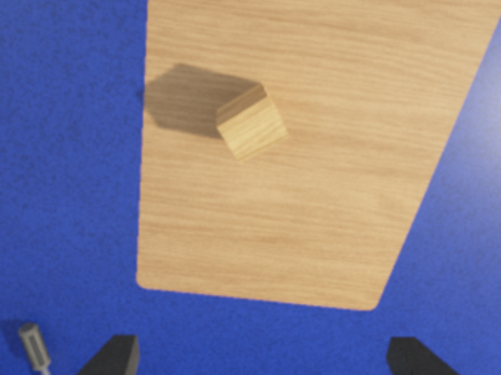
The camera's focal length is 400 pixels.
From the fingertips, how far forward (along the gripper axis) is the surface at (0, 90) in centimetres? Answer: 28 centimeters
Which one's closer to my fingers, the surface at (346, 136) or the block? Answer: The block
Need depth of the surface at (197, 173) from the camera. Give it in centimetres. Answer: 38 centimeters
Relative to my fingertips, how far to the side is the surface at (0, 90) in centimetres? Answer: Left 20 centimeters
